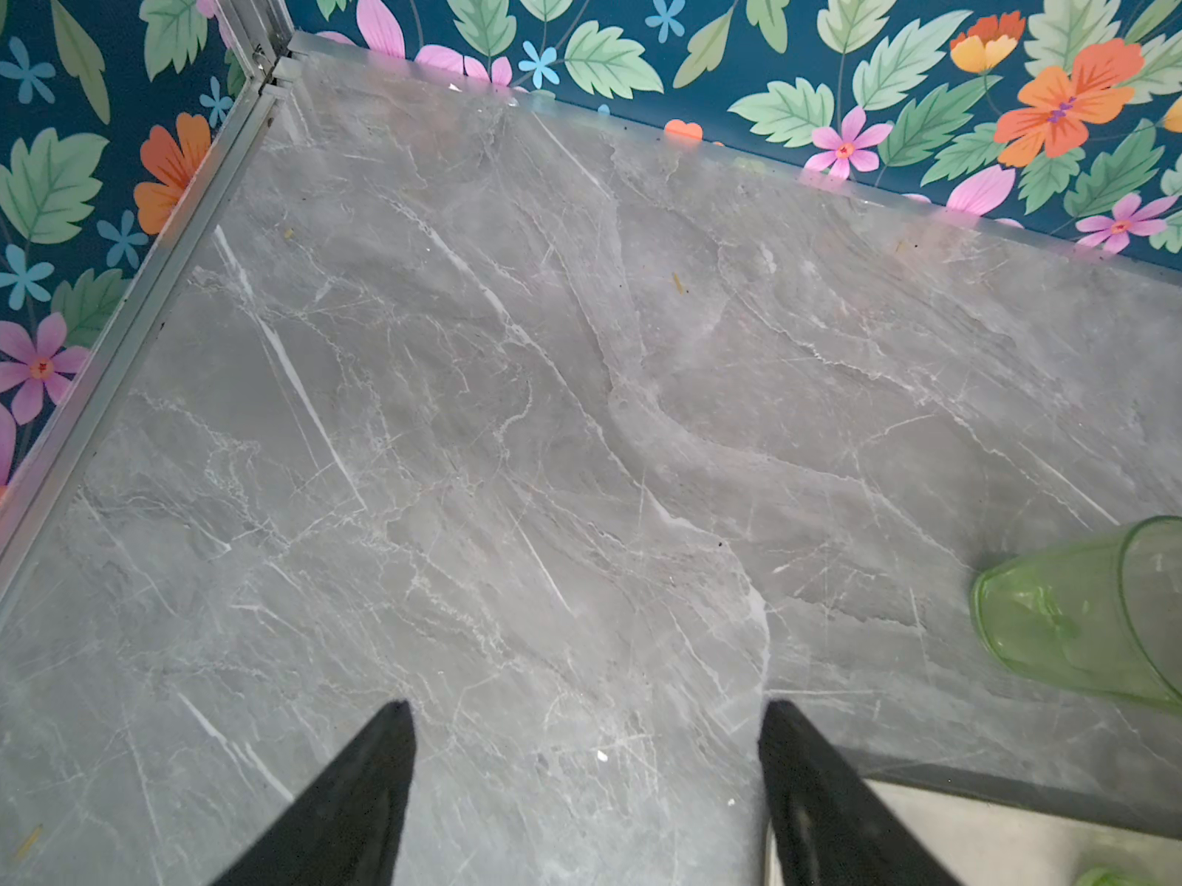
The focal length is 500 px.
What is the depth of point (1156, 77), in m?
0.33
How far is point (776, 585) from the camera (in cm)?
29.5
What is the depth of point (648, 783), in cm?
25.4
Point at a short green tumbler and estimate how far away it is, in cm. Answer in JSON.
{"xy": [1135, 641], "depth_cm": 21.1}
